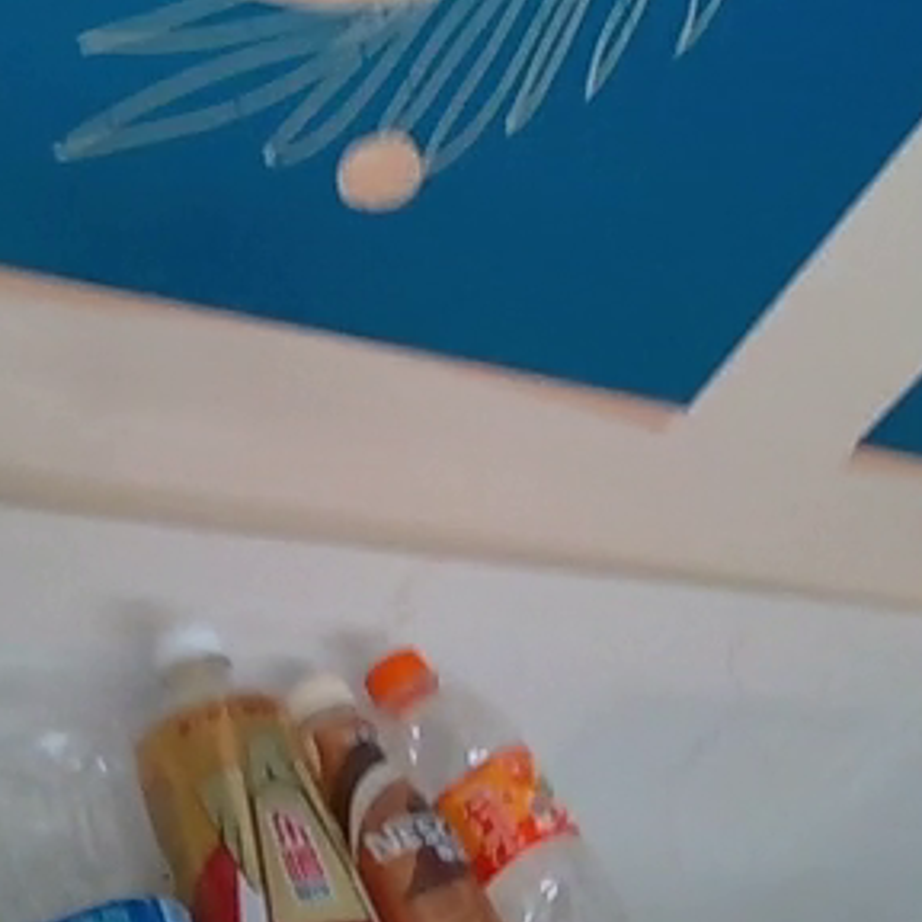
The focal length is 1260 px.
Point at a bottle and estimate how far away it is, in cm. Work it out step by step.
Position in the image: (552, 894)
Edge pixels: (453, 827), (541, 776)
Size in pixels = √((541 - 453)² + (827 - 776)²) = 102 px
Actual size ≈ 4.3 cm
Distance = focal length · actual size / size in pixels = 1260 · 4.3 / 102 = 53.1 cm
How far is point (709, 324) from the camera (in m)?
0.622
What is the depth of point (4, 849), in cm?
47.5
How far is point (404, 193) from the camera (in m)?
0.528
